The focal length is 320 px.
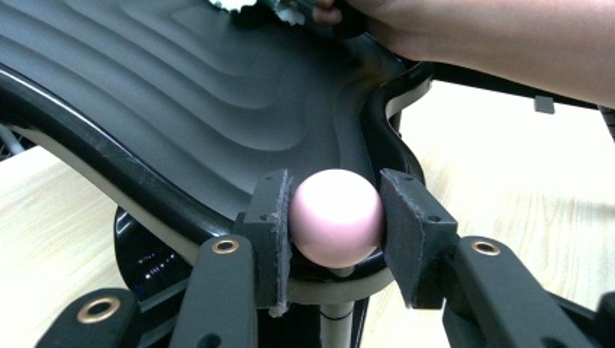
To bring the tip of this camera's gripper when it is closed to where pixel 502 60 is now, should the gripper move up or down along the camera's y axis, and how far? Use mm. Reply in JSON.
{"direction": "up", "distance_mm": 73}

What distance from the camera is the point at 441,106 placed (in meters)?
0.427

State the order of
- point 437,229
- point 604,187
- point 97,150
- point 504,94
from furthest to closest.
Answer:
point 504,94 → point 604,187 → point 97,150 → point 437,229

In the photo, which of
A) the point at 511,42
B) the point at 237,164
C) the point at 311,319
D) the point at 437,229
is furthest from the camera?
the point at 311,319

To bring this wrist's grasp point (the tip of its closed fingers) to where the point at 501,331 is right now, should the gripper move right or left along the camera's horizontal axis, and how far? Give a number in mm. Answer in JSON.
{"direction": "right", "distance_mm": 20}

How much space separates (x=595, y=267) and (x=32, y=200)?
0.494 m

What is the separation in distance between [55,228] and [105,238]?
5.3 centimetres

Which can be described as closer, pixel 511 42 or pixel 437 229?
pixel 437 229

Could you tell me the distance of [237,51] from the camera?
196mm

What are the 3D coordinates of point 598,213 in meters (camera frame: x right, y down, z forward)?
(0.252, 0.034, 0.271)

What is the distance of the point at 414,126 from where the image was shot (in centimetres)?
39.1

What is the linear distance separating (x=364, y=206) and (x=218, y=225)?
46 mm

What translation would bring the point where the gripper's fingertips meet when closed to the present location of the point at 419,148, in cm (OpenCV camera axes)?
(11.7, -3.7, 24.2)

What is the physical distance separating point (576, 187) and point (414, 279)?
32.2 centimetres

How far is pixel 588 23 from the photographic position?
0.155m

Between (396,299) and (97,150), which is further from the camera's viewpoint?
(396,299)

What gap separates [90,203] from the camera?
0.304 metres

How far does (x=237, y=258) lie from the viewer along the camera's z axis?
63mm

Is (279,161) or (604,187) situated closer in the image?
(279,161)

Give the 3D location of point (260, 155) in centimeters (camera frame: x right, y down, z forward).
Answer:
(-2.2, -0.9, 14.5)

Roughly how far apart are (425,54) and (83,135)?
0.184 meters

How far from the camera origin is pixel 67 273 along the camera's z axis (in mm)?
243

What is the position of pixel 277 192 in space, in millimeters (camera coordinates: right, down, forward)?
(-8, 5, 85)

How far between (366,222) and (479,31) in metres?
0.153

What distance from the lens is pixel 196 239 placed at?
9.5cm

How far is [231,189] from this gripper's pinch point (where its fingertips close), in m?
0.040

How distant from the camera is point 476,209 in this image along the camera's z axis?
0.918 ft
